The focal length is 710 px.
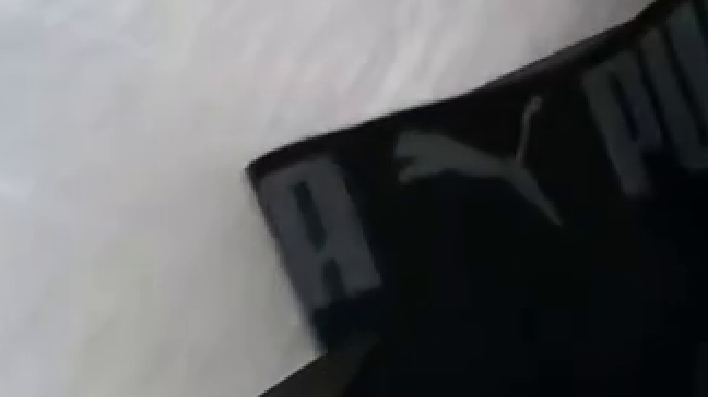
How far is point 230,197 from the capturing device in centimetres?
15.0

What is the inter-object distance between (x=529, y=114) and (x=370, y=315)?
0.165 feet

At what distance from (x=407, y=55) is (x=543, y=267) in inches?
2.15

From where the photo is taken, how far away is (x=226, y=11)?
15.6 centimetres

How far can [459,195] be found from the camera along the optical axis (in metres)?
0.139

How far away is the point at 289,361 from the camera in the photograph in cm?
14.5

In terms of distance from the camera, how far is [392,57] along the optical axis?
15.4 centimetres

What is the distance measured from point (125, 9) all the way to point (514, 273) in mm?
96

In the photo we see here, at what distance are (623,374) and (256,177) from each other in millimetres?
82

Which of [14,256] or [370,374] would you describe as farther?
[14,256]

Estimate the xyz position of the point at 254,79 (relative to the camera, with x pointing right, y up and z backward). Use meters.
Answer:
(-0.019, 0.024, -0.154)

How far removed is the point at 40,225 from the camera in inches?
5.96

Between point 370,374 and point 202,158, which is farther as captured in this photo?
point 202,158

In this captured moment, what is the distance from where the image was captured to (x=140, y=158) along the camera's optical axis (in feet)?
0.500

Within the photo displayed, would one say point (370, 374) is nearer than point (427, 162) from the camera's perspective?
Yes

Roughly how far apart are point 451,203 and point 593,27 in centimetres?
5.3

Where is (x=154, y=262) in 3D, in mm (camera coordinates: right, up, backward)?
(-39, -13, -149)

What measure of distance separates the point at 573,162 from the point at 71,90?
0.102 meters

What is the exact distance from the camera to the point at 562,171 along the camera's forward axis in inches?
5.24

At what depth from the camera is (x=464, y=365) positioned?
0.135m

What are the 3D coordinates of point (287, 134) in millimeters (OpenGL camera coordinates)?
(-13, 13, -152)
